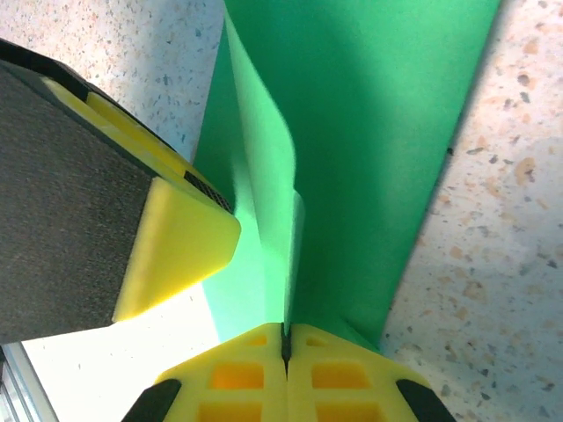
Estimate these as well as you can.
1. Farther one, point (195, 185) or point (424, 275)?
Point (195, 185).
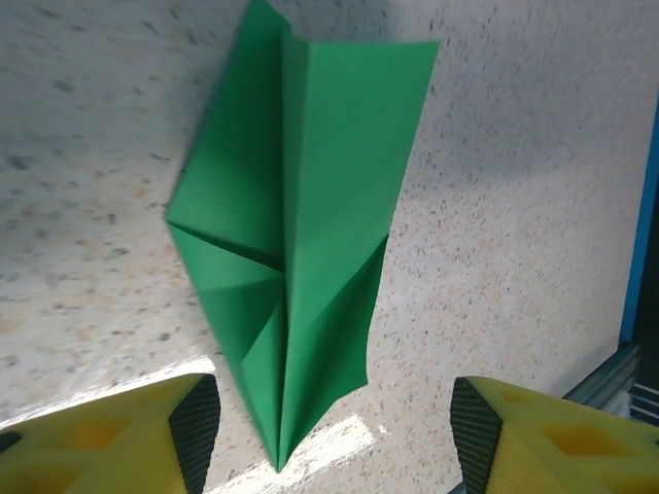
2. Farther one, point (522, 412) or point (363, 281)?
Point (363, 281).
